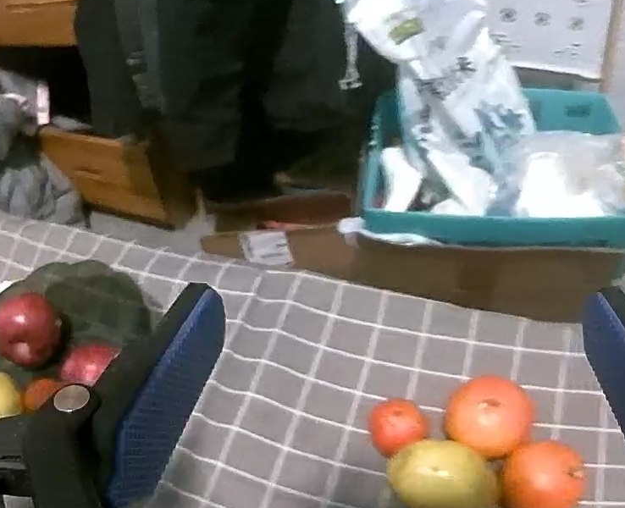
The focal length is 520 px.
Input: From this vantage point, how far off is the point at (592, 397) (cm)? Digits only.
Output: 37.9
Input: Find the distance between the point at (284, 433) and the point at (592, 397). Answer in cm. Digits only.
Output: 24.9
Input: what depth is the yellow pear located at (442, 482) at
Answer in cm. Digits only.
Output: 30.8
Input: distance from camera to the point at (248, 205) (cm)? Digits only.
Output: 95.4
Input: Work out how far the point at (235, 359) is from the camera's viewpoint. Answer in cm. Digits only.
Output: 43.4
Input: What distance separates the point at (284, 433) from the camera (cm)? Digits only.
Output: 39.4
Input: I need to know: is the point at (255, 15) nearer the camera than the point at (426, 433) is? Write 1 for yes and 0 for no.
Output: 0
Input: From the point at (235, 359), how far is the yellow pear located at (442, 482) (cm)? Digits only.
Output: 20.0
